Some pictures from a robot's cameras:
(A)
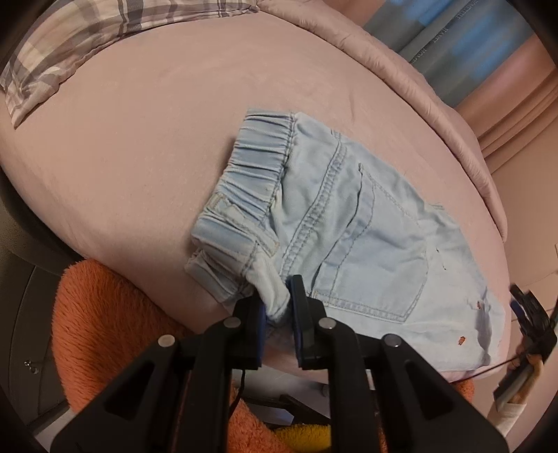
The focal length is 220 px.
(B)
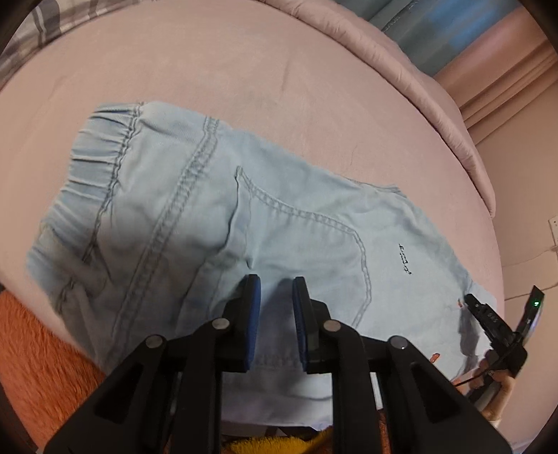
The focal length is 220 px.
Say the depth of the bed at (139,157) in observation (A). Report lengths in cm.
roughly 12.0 cm

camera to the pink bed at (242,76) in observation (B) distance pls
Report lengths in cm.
roughly 18.6 cm

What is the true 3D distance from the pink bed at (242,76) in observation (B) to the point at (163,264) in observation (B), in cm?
roughly 19.7 cm

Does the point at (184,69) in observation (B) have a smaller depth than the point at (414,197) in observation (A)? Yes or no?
yes

